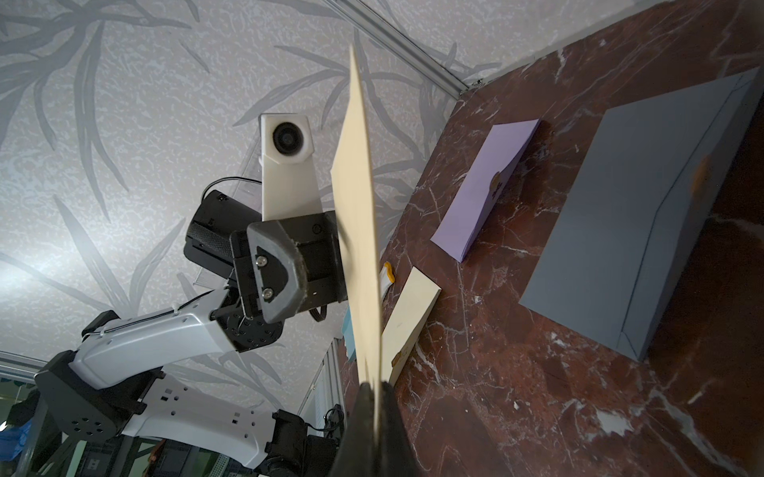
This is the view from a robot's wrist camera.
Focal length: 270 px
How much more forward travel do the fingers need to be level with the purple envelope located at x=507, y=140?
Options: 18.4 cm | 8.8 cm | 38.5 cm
38.5 cm
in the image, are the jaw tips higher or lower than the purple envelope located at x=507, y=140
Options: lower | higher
lower
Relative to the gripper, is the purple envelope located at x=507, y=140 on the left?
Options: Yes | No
No
